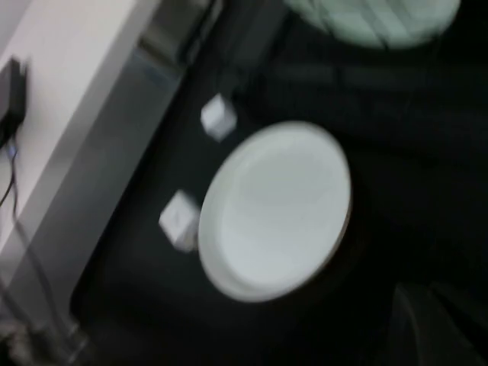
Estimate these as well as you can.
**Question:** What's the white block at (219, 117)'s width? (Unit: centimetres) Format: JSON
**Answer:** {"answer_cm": 5}

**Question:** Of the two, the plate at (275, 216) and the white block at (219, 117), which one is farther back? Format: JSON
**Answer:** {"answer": "white block"}

